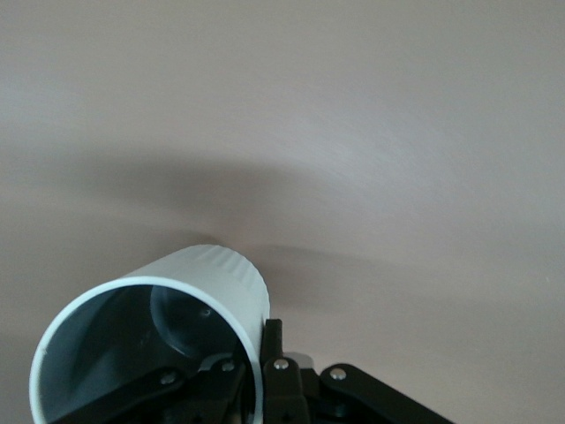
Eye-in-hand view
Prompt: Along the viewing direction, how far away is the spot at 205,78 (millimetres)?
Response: Around 222 mm.

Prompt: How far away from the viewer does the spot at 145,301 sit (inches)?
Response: About 7.7 in from the camera.

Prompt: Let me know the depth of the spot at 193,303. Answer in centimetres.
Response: I'd estimate 21.3 cm.

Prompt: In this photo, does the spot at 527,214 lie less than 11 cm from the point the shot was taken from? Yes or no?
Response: No.

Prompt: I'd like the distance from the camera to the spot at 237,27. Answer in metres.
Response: Looks like 0.218 m.

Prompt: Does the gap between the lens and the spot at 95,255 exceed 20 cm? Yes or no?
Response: Yes.

